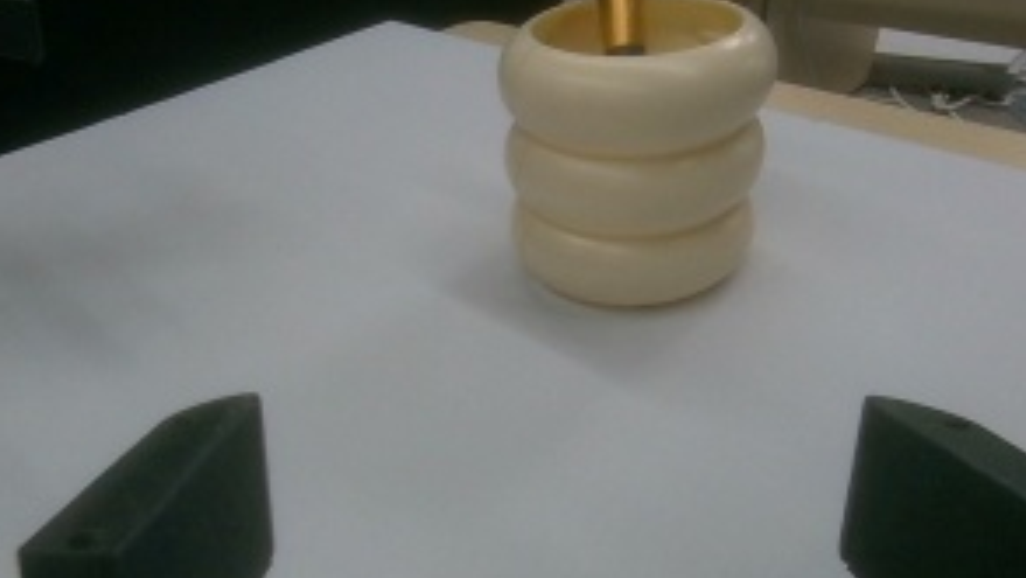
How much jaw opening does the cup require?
9.3 cm
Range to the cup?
25.7 cm
